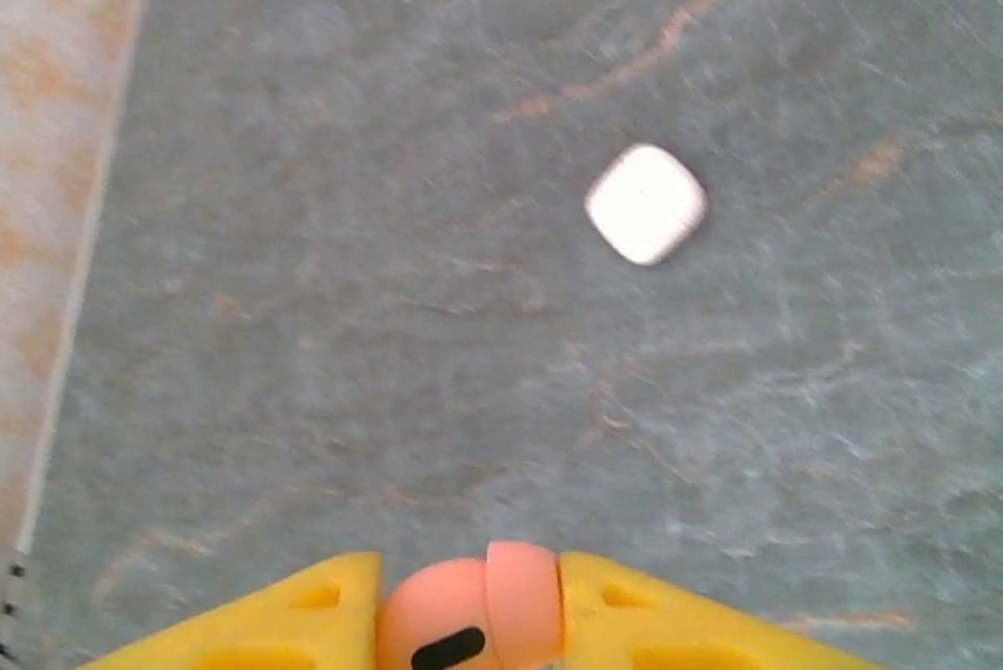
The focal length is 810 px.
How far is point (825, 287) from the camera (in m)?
0.317
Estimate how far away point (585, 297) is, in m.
0.375
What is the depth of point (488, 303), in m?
0.405
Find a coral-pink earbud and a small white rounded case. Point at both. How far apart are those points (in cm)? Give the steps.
Coral-pink earbud: pixel (471, 633), depth ≈ 8.3 cm
Small white rounded case: pixel (645, 202), depth ≈ 34.4 cm
Difference in the image plane ≈ 10.3 cm
Depth difference = 34.4 − 8.3 = 26.1 cm
Total distance = √(difference in the image plane² + depth difference²) = √(10.3² + 26.1²) = 28.1 cm
